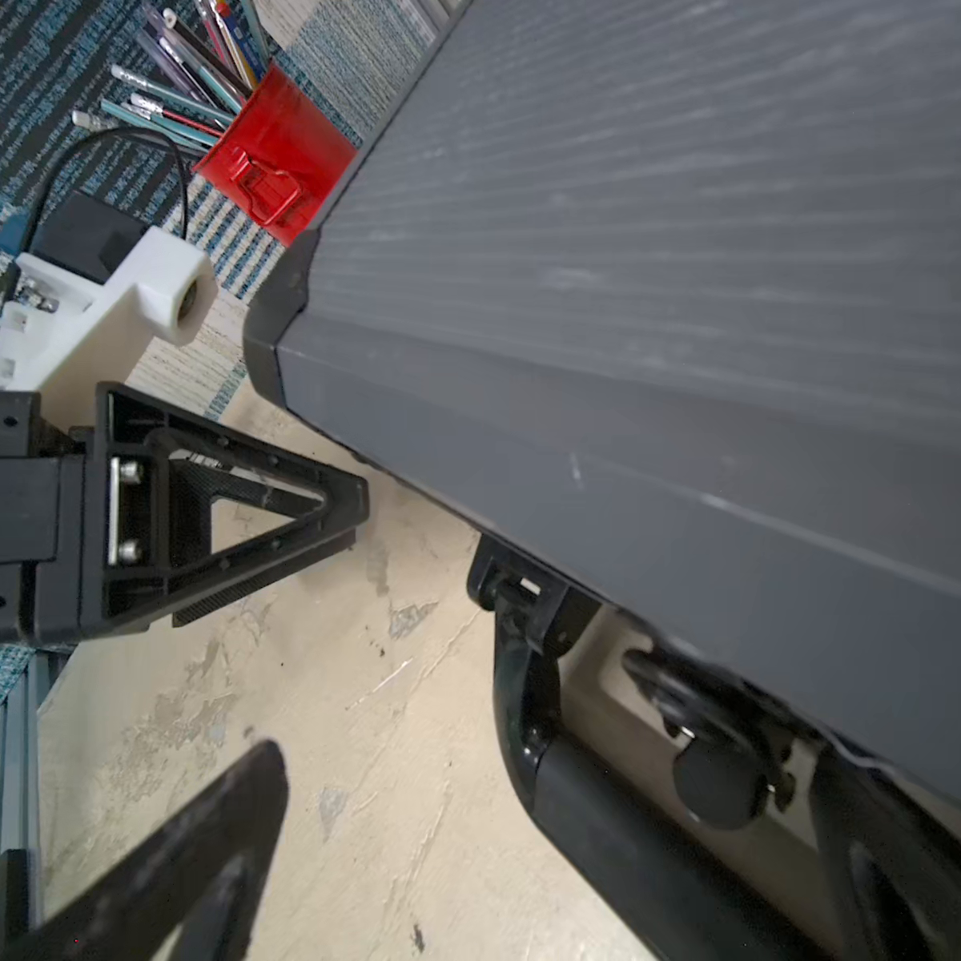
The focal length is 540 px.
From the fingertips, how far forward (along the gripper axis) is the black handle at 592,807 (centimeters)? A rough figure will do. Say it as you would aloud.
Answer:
Two centimetres
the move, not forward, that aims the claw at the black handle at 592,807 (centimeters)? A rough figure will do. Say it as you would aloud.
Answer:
Right by one centimetre, then down by four centimetres
